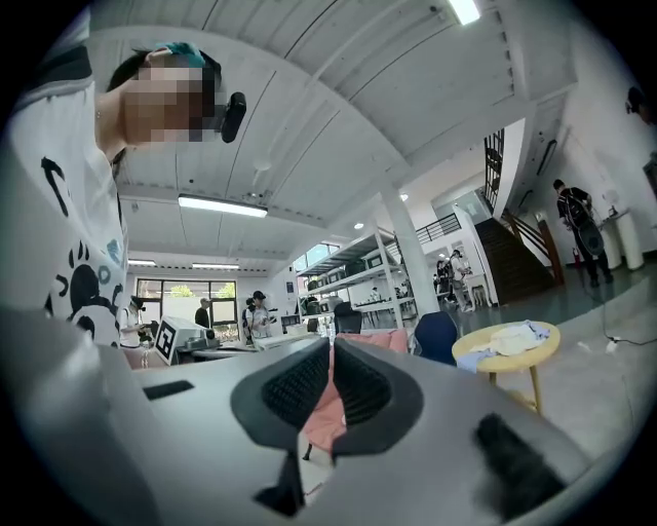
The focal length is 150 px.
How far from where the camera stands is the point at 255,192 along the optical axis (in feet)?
6.781

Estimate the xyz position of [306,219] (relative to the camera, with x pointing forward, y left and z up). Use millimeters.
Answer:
(2940, 494, 838)

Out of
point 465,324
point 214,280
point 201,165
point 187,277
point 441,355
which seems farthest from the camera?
point 214,280

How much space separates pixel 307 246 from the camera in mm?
3724

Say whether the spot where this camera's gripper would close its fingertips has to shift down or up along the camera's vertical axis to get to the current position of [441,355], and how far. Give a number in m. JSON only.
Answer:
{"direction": "down", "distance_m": 0.843}

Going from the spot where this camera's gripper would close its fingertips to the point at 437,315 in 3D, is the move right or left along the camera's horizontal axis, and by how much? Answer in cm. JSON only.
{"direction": "right", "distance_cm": 113.1}

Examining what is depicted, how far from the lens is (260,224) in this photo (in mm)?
2865

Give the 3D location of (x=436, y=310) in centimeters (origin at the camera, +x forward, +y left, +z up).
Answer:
(163.5, -128.4, -59.4)

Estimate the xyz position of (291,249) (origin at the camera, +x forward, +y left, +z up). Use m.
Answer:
(4.302, 1.155, 0.371)

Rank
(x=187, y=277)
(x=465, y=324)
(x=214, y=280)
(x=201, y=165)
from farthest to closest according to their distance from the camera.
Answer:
(x=214, y=280) > (x=187, y=277) > (x=465, y=324) > (x=201, y=165)

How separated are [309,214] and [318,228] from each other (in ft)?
1.223

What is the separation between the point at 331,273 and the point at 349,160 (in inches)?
65.66

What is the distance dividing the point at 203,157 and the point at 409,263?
2.808m

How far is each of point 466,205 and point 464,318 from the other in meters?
7.286

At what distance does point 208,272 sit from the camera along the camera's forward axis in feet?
14.793

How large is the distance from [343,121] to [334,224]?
1.835 m

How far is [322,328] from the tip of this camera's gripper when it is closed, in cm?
337.6

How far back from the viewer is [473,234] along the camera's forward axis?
2581mm

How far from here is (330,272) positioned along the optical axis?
244.4cm

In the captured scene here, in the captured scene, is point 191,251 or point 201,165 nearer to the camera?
point 201,165

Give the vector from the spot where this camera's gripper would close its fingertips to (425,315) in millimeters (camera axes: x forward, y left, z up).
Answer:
(1401, -1042, -541)

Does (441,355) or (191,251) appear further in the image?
(191,251)

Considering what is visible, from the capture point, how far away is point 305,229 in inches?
135.59

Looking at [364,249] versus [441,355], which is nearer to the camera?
[441,355]

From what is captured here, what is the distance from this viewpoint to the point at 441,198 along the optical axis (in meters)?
6.699

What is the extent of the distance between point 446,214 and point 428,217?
1.031 m

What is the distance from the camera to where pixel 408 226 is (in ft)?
6.192
